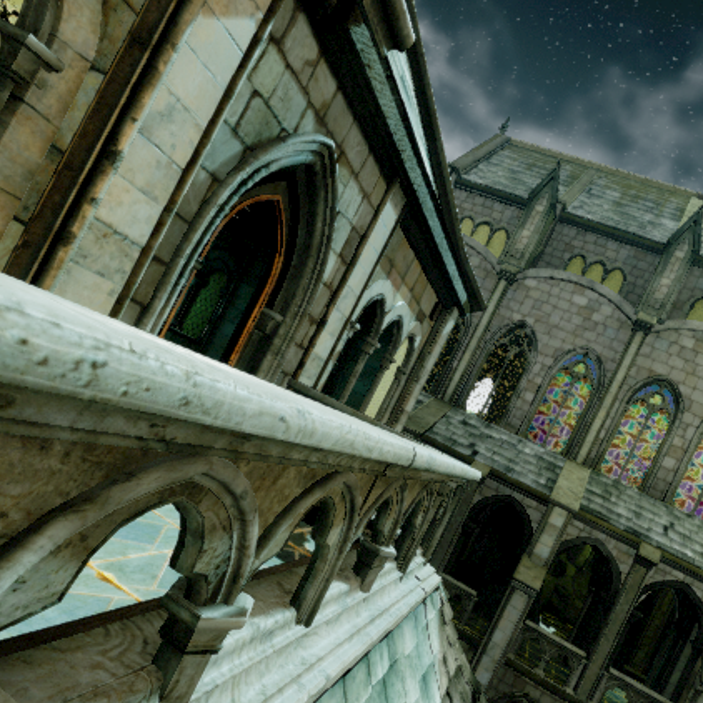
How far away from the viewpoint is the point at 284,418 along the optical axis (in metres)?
1.33

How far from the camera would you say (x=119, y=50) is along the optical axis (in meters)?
3.34

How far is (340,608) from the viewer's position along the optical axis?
302 centimetres

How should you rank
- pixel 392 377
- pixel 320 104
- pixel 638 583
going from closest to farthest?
1. pixel 320 104
2. pixel 392 377
3. pixel 638 583

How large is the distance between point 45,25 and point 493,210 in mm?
26840

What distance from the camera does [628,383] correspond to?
66.4 feet

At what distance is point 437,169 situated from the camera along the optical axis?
10.1 meters

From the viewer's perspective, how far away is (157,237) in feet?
12.4

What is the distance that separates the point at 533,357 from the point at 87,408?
22373 millimetres

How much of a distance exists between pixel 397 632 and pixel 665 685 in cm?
1936

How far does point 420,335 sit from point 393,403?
1.38m

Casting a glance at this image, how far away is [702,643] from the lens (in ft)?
48.9

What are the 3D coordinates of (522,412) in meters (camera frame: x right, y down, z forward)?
(7.14, 2.56, 21.37)

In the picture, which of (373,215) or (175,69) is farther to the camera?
(373,215)

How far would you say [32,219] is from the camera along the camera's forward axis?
326 centimetres

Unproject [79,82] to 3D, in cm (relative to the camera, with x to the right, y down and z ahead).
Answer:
(-145, -143, 322)

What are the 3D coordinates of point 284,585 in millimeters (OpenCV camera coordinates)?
(-349, 1244, 2756)

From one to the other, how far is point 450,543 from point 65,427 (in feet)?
61.4

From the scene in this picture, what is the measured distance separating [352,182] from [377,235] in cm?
93

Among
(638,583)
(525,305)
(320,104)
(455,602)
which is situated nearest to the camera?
(320,104)

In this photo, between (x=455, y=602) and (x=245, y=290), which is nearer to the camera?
(x=245, y=290)

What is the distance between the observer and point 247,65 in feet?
12.8

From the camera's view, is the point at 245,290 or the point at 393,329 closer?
the point at 393,329
